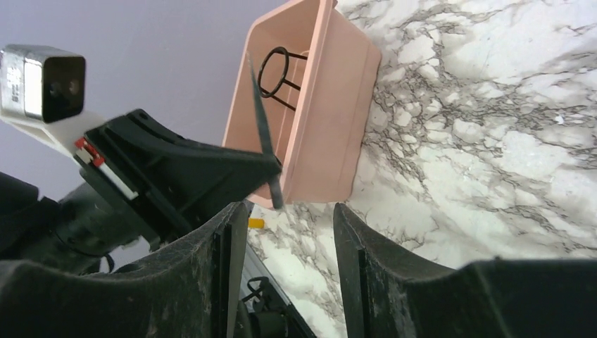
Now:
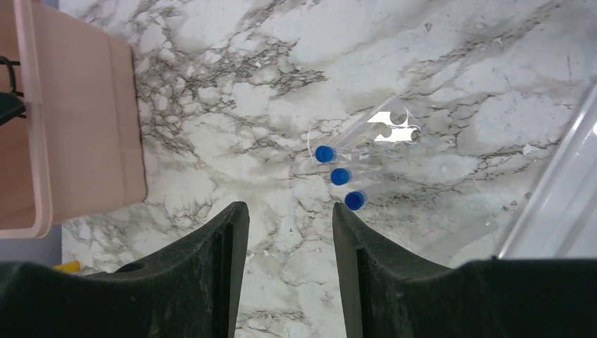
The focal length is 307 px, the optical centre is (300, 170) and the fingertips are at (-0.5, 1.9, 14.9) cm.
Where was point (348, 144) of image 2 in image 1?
out of view
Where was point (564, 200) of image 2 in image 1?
out of view
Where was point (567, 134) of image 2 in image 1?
out of view
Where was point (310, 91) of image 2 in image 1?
out of view
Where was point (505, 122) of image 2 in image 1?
out of view
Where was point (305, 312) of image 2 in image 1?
out of view
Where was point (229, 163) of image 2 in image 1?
[464, 212]
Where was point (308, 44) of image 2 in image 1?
out of view
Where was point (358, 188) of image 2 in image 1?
out of view
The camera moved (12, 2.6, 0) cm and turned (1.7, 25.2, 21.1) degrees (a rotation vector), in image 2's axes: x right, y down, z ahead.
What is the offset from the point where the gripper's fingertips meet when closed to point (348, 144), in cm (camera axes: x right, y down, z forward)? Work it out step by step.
In image 1: out of view, so can't triangulate
Depth ≈ 31.0 cm
Right of the camera = (x − centre x) × depth ÷ focal length = (348 − 300) × 31.0 ÷ 307 = 4.8 cm
Down from the camera = (y − centre y) × depth ÷ focal length = (144 − 170) × 31.0 ÷ 307 = -2.6 cm
From the fingertips = (right, down, depth) − fingertips = (4.8, -2.6, 31.0) − (-0.5, 1.9, 14.9) = (5.3, -4.5, 16.1) cm
Between the fingers? no
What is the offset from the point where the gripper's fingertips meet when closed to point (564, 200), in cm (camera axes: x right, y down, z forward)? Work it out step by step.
In image 1: out of view, so can't triangulate
Depth ≈ 22.8 cm
Right of the camera ≈ 19.9 cm
Down from the camera ≈ 2.2 cm
From the fingertips = (right, down, depth) − fingertips = (19.9, 2.2, 22.8) − (-0.5, 1.9, 14.9) = (20.4, 0.3, 7.9) cm
Between the fingers? no
